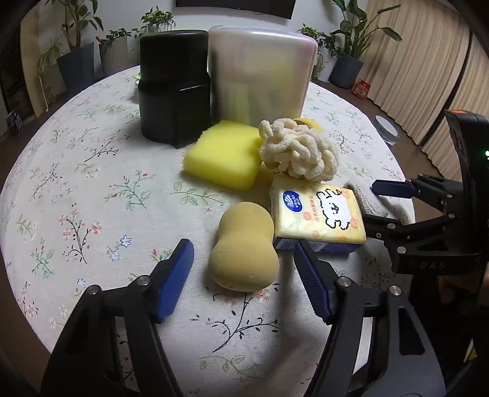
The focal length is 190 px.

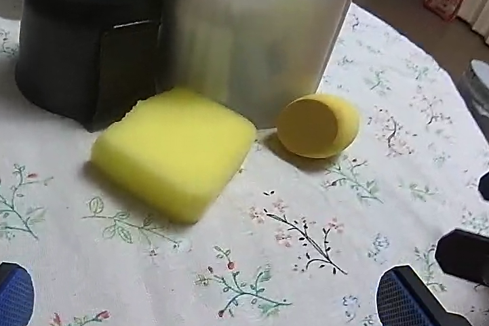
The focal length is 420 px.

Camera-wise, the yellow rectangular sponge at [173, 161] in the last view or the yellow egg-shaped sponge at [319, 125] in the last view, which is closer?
The yellow rectangular sponge.
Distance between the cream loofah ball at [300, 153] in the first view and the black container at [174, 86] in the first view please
About 12.3 cm.
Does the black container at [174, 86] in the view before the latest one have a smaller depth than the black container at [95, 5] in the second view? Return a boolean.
True
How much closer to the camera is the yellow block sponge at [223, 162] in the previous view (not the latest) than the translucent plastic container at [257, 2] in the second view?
5.9 cm.
